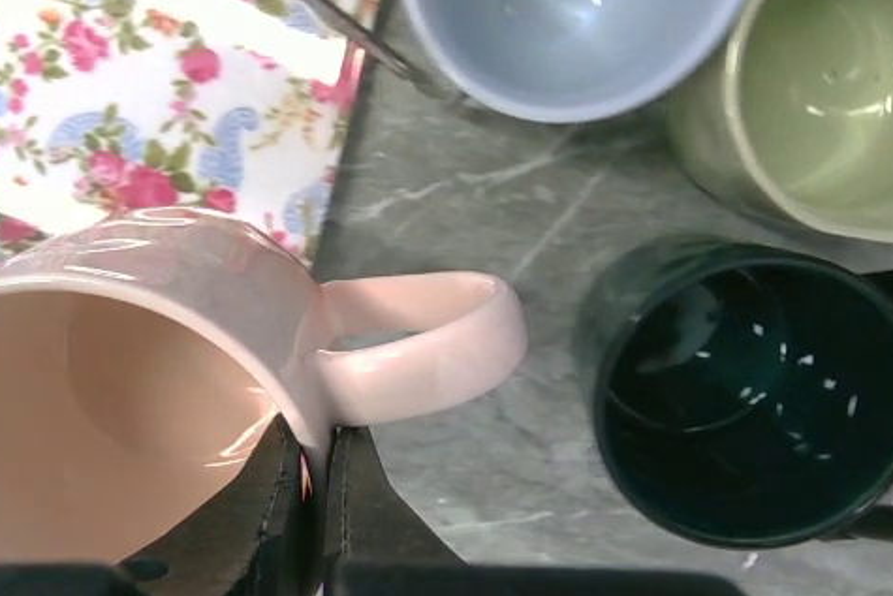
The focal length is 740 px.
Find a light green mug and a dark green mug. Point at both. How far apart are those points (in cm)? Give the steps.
Light green mug: at (843, 70), depth ~ 25.7 cm
Dark green mug: at (758, 390), depth ~ 27.4 cm
Difference across the image ~ 11.5 cm
Depth difference = 27.4 - 25.7 = 1.7 cm
Straight-line distance = sqrt(difference across the image**2 + depth difference**2) = sqrt(11.5**2 + 1.7**2) = 11.6 cm
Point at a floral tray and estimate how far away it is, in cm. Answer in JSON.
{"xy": [91, 61], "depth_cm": 29.9}
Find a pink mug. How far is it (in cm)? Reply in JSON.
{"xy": [72, 380], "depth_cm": 17.8}
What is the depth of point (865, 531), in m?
0.257
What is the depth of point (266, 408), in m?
0.184
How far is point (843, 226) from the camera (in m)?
0.191
